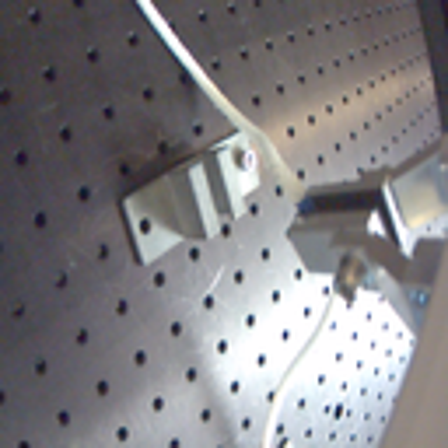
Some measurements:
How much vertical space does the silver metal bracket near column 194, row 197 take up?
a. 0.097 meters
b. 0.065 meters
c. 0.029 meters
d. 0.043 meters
c. 0.029 meters
